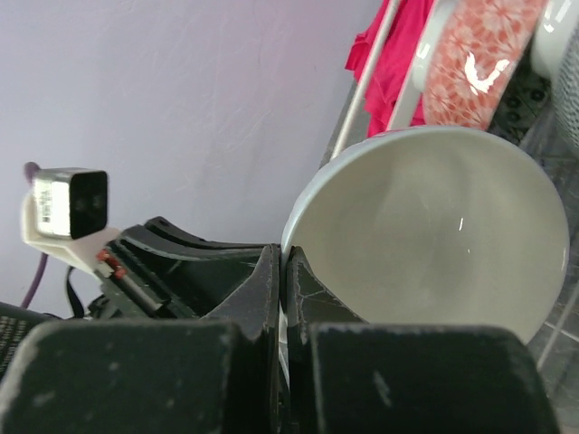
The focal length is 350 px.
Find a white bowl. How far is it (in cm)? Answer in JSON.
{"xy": [432, 225], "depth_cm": 16.7}
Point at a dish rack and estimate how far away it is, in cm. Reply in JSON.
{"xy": [554, 347], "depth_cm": 20.6}
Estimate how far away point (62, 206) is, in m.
0.211
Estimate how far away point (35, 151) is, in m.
0.567
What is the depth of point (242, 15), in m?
0.564
